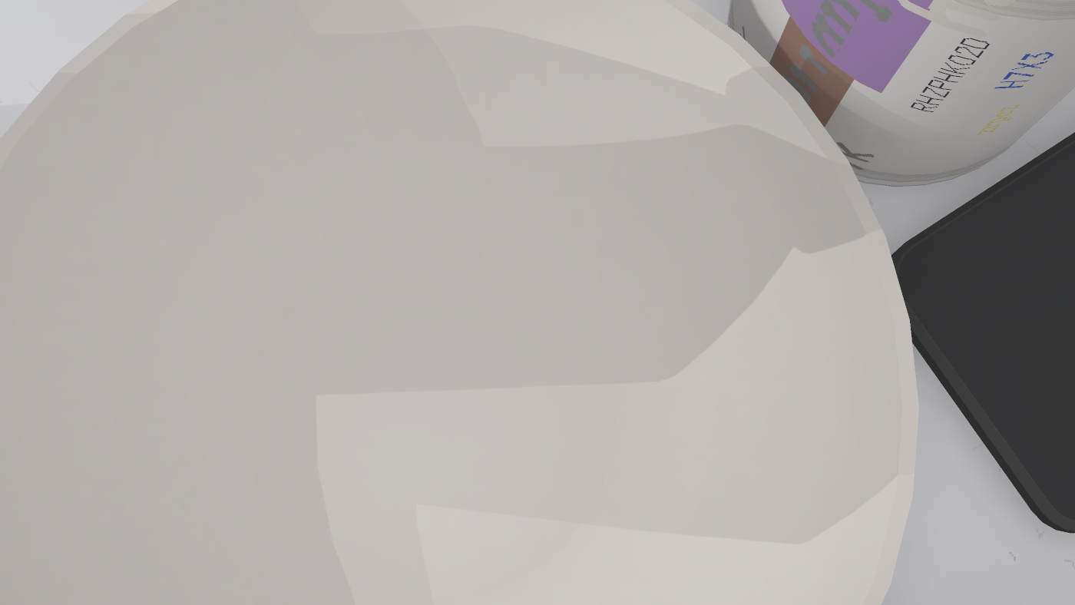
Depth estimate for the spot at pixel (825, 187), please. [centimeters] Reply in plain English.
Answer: That's 26.5 cm.
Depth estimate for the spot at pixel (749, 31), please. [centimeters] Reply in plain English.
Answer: That's 28.5 cm.
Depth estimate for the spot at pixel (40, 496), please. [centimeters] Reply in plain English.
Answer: That's 27.0 cm.
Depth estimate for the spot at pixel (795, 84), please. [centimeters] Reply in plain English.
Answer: That's 27.5 cm.
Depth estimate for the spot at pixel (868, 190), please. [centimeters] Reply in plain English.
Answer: That's 30.6 cm.
